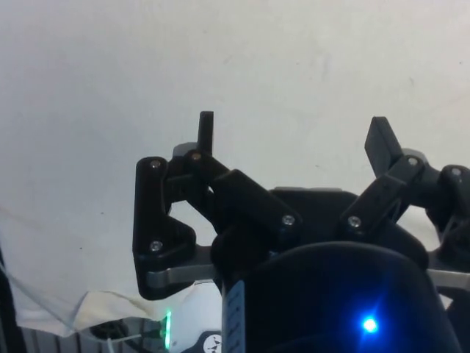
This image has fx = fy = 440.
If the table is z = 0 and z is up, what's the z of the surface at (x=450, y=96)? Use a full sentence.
Relative to the table, the height of the surface at (x=450, y=96) is 0.0 cm.
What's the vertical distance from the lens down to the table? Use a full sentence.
The camera is 50.0 cm above the table.
